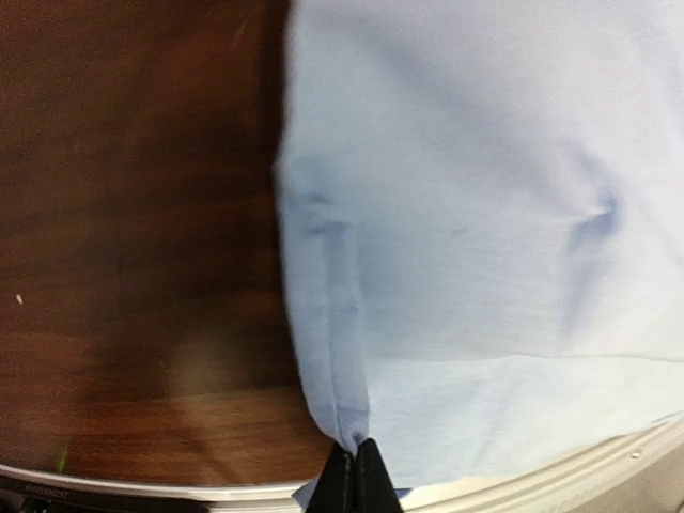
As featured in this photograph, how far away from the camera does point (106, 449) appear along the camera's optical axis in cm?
12.2

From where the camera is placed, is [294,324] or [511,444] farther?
[511,444]

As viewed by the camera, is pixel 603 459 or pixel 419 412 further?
pixel 603 459

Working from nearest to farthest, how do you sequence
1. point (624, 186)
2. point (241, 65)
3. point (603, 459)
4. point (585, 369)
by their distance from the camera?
point (241, 65)
point (624, 186)
point (585, 369)
point (603, 459)

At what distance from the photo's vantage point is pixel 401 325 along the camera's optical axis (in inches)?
4.49

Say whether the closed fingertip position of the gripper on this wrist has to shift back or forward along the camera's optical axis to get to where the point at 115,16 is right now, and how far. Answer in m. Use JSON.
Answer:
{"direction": "back", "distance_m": 0.022}

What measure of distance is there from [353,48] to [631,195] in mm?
116

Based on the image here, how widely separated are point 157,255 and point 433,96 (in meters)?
0.093

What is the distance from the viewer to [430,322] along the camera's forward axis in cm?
11.5

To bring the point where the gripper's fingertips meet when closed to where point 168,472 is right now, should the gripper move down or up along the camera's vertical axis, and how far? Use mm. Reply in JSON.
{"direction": "down", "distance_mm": 41}

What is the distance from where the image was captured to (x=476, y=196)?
0.103 m

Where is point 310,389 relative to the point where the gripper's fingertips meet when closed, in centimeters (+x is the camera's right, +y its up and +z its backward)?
(-1.5, 1.1, -2.4)

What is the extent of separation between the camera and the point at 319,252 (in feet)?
0.337

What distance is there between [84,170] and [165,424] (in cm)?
9.9

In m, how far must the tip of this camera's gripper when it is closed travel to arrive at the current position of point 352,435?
0.005

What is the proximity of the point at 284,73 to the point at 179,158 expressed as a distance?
0.038 meters

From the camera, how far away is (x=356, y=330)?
112 mm

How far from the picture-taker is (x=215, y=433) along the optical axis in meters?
0.126

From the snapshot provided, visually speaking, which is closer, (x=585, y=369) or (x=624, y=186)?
(x=624, y=186)

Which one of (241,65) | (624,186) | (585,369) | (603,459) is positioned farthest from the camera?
(603,459)

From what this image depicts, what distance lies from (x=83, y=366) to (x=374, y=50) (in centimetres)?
14.6

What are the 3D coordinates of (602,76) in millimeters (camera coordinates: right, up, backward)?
(88, 67, -93)

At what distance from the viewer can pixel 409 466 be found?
14.0 centimetres

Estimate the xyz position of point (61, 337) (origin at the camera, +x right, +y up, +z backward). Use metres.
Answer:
(-0.107, -0.026, -0.102)

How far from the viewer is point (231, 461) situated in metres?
0.132

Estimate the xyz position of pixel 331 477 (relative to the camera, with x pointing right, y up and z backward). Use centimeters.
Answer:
(-0.4, -4.7, -7.1)

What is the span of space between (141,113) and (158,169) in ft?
0.057
